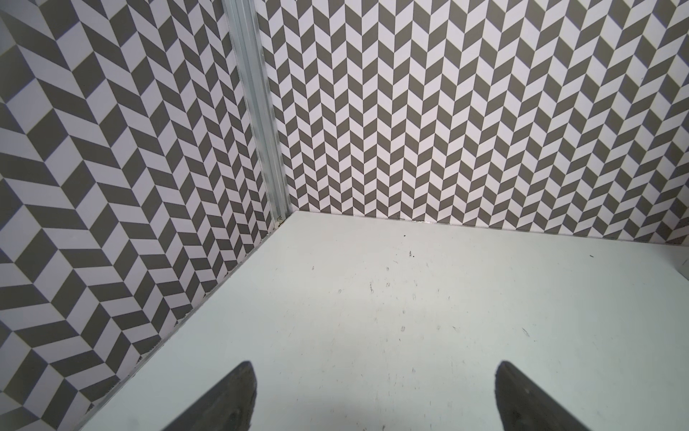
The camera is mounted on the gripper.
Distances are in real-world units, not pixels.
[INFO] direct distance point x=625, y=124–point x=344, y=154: 46 cm.
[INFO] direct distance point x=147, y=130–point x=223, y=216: 14 cm.
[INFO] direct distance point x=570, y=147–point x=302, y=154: 48 cm.
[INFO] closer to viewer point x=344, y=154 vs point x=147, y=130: Point x=147, y=130.
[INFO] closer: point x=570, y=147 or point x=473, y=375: Point x=473, y=375.
